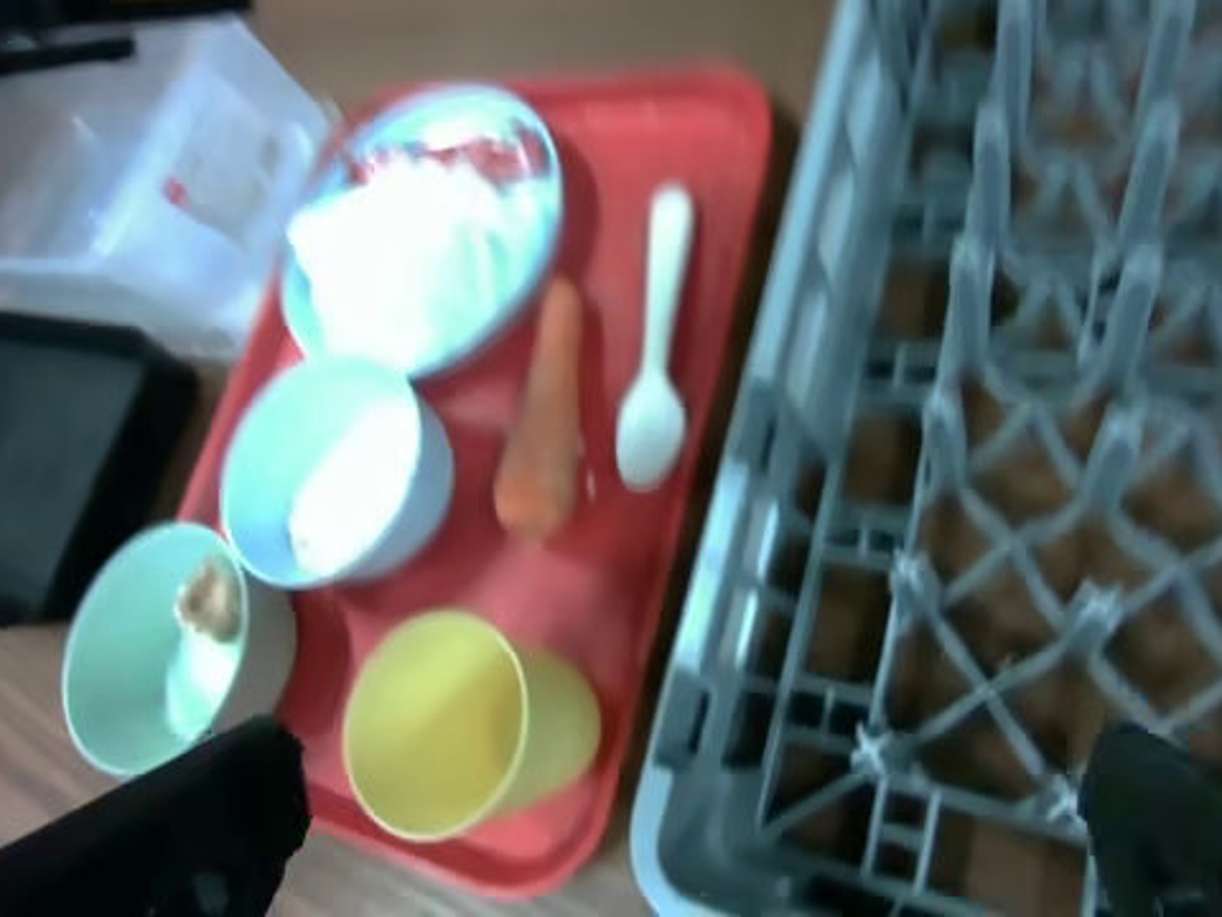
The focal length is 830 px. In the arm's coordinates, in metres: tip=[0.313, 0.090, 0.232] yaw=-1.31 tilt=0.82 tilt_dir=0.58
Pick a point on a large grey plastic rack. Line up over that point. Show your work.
Large grey plastic rack: pixel (1108, 459)
Going straight down, the gripper lands at: (893, 753)
Offset right in the image ~ 0.078 m
Offset up in the image ~ 0.086 m
Image right, in the arm's axes = (cos(yaw), sin(yaw)) = (cos(-1.31), sin(-1.31)) = (0.258, -0.966)
Image up, in the arm's axes = (-sin(yaw), cos(yaw)) = (0.966, 0.258)
Move = offset right * image right + offset up * image up = 0.078 * (0.258, -0.966) + 0.086 * (0.966, 0.258) = (0.103, -0.053) m
Goal = tip + move = (0.313, 0.090) + (0.103, -0.053) = (0.416, 0.037) m
Length of the move = sqrt(0.103**2 + (-0.053)**2) = 0.116 m
Lined up already (within 0.02 m)? 0.116 >= 0.02, so no
